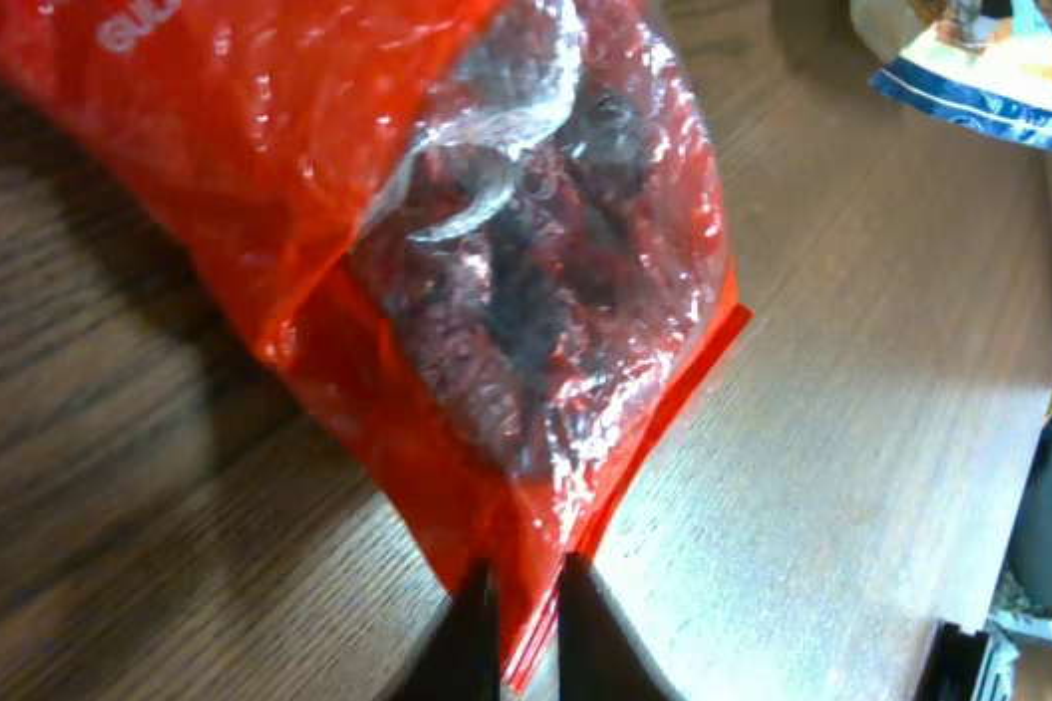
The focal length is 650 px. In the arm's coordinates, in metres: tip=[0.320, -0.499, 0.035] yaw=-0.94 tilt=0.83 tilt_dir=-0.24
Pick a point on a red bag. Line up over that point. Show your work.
Red bag: pixel (423, 172)
Going straight down, the gripper lands at: (459, 562)
Error right in the picture ≈ -0.013 m
Error up in the picture ≈ 0.062 m
Picture right, in the arm's axes = (cos(yaw), sin(yaw)) = (cos(-0.94), sin(-0.94)) = (0.590, -0.808)
Picture up, in the arm's axes = (-sin(yaw), cos(yaw)) = (0.808, 0.590)
Move = error right × picture right + error up × picture up = -0.013 × (0.590, -0.808) + 0.062 × (0.808, 0.590) = (0.042, 0.047) m
New position = tip + move = (0.320, -0.499) + (0.042, 0.047) = (0.362, -0.452) m
Length of the move = √(0.042² + 0.047²) = 0.063 m
Lined up before moving (within 0.02 m)? 0.063 ≥ 0.02, so no
